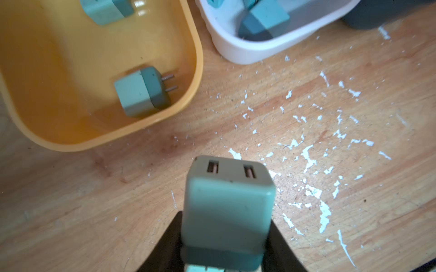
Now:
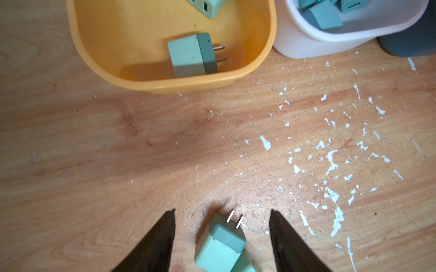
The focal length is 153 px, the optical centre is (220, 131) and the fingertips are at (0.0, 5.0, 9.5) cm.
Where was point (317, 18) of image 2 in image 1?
[259, 19]
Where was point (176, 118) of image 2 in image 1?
[143, 152]
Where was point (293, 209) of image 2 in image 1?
[275, 213]
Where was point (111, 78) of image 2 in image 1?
[64, 147]
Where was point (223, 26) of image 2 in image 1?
[169, 54]
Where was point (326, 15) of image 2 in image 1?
[269, 12]
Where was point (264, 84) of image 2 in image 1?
[223, 97]
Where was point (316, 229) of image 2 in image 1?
[303, 228]
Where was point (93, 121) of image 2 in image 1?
[70, 172]
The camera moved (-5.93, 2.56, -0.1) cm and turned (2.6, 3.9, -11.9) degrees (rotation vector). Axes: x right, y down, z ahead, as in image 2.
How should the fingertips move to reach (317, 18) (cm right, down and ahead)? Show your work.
Same point in image 1: (259, 19)
Lens distortion: small
With the camera's turn undone = (259, 19) rotated by (-2.6, -3.9, 11.9) degrees = (268, 40)
Disparity in x = 268 - 317 = -49 px
Pixels from centre = 268 - 220 = 48 px
Depth = (focal length · move right - pixels from centre · move ahead) / disparity = (153 · (-5.93) - 48 · (-0.1)) / (-49) = (-907.29 - (-4.8)) / (-49) = -902.49 / (-49) = 18.4 cm
Right of the camera ≈ 11.7 cm
Down from the camera ≈ -12.8 cm
From the fingertips = (right, down, depth) - fingertips = (11.7, -12.8, 18.4) - (0.0, 5.0, 9.5) = (11.7, -17.8, 8.9) cm
Is that point where the fingertips would close? no
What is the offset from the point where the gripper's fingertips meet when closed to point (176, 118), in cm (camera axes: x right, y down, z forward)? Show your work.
Same point in image 1: (143, 152)
Lens distortion: small
With the camera's turn undone = (143, 152) rotated by (-2.6, -3.9, 11.9) degrees = (126, 142)
Disparity in x = 126 - 176 = -50 px
Pixels from centre = 126 - 220 = -94 px
Depth = (focal length · move right - pixels from centre · move ahead) / disparity = (153 · (-5.93) - (-94) · (-0.1)) / (-50) = (-907.29 - 9.4) / (-50) = -916.69 / (-50) = 18.3 cm
Right of the camera ≈ -5.3 cm
Down from the camera ≈ -1.4 cm
From the fingertips = (right, down, depth) - fingertips = (-5.3, -1.4, 18.3) - (0.0, 5.0, 9.5) = (-5.3, -6.4, 8.8) cm
Is that point where the fingertips would close? no
